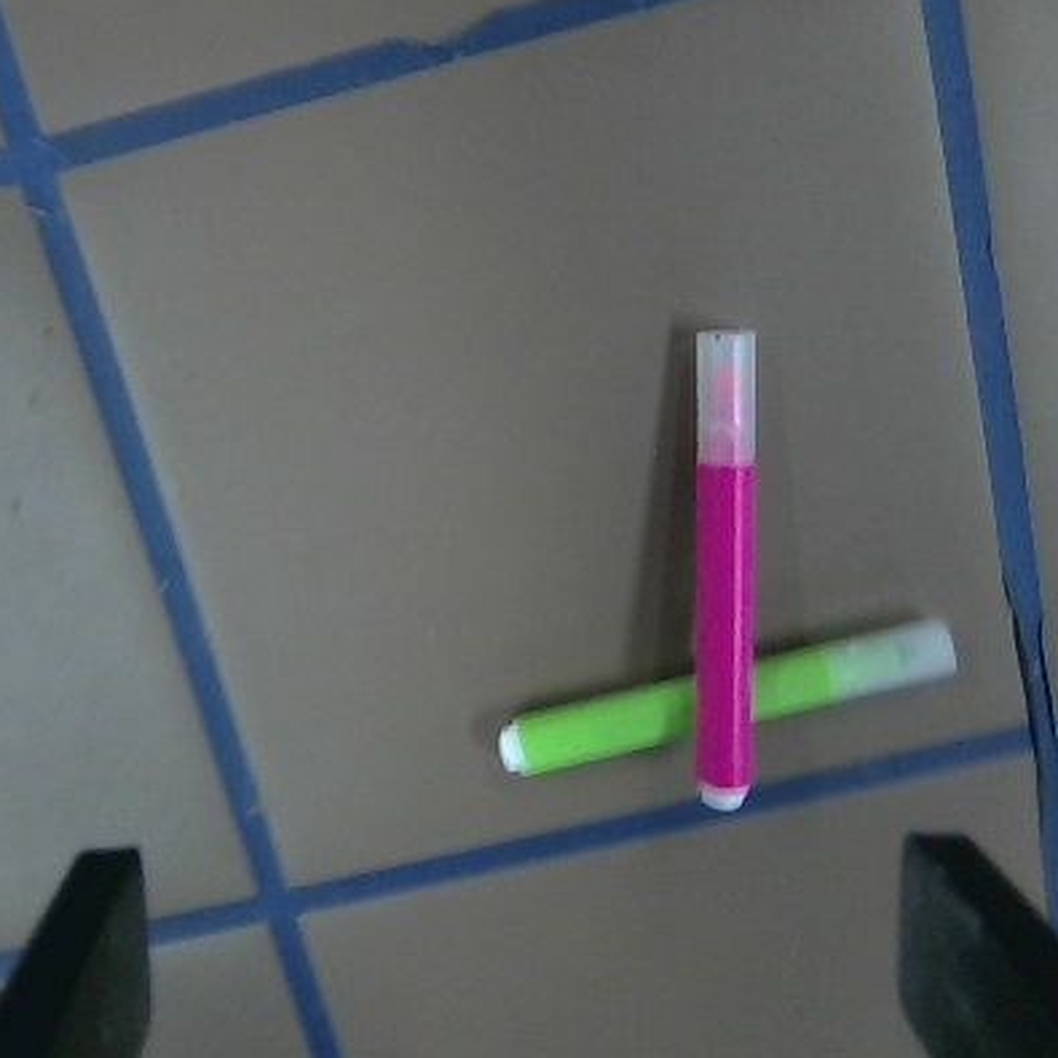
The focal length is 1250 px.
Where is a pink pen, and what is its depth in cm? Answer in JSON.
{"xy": [724, 582], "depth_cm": 34.0}
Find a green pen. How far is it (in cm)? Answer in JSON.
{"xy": [909, 654], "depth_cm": 35.6}
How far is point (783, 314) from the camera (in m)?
0.34
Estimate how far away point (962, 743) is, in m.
0.38
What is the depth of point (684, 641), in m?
0.37
